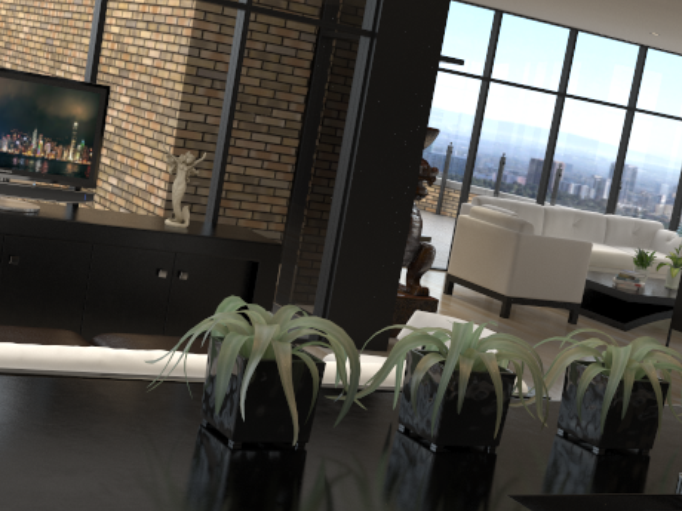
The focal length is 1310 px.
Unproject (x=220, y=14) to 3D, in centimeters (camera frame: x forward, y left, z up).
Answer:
(790, 71, 143)

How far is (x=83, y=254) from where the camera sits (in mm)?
7066

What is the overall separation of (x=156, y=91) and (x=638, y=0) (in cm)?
415

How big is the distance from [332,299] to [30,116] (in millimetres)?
2372

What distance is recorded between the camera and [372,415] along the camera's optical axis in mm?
2481

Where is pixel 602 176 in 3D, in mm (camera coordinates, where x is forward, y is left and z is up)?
(14456, -2916, 876)

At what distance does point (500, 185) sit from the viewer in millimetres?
13854

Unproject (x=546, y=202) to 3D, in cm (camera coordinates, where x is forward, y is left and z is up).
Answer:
(1416, -224, 58)

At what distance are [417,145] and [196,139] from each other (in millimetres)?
1482

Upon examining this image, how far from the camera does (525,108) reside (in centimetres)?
1381

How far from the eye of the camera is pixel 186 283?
7363 millimetres

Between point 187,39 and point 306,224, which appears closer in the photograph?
point 187,39

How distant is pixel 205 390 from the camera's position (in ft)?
7.32

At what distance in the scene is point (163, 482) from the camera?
1886 mm

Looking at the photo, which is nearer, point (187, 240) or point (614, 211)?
point (187, 240)

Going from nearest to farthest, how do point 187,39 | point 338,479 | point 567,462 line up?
point 338,479 → point 567,462 → point 187,39

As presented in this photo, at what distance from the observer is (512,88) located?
1369 centimetres

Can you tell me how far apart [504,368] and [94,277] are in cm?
500

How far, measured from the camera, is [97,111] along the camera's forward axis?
718 centimetres

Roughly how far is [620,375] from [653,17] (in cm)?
919

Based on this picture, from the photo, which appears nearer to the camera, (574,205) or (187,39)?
(187,39)

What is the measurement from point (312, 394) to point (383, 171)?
6371mm

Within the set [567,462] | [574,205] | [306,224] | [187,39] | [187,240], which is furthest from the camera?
[574,205]
